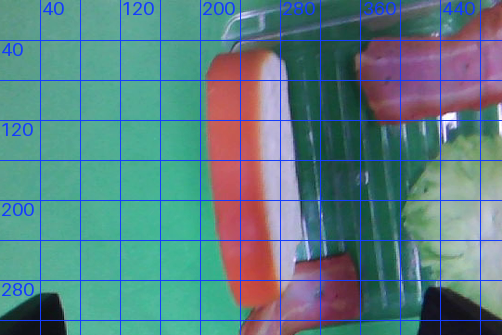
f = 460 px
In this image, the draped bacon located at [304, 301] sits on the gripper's right.
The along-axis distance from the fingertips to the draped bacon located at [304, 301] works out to 0.150 meters.
